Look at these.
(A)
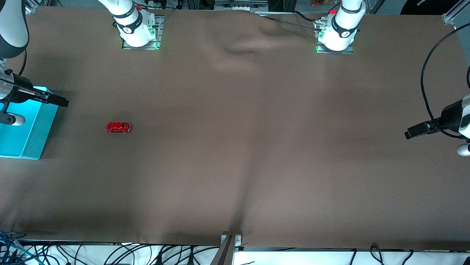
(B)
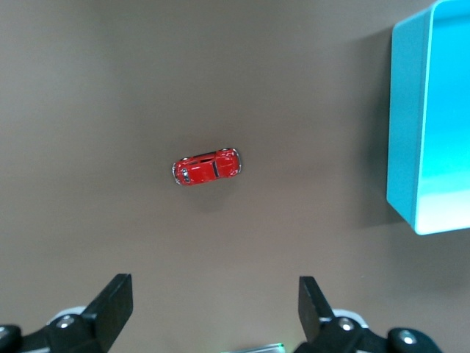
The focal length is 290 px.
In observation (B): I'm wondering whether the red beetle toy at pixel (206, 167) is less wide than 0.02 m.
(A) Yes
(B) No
B
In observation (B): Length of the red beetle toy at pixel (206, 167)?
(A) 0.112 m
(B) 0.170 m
A
